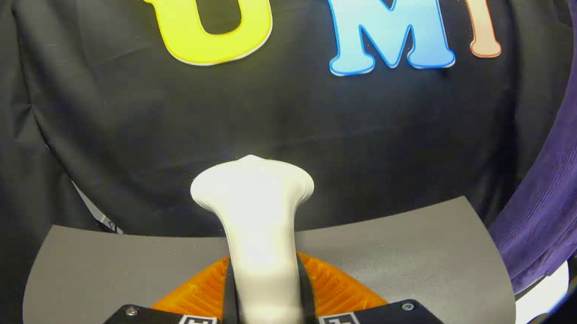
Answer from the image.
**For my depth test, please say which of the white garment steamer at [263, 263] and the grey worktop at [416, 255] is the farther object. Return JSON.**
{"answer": "grey worktop"}

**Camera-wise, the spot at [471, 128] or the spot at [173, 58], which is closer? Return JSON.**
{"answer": "spot at [173, 58]"}

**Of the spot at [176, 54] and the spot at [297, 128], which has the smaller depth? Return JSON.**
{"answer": "spot at [176, 54]"}

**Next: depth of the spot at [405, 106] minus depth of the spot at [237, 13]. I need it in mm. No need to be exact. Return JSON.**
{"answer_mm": 120}

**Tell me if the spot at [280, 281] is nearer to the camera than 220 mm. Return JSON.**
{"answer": true}

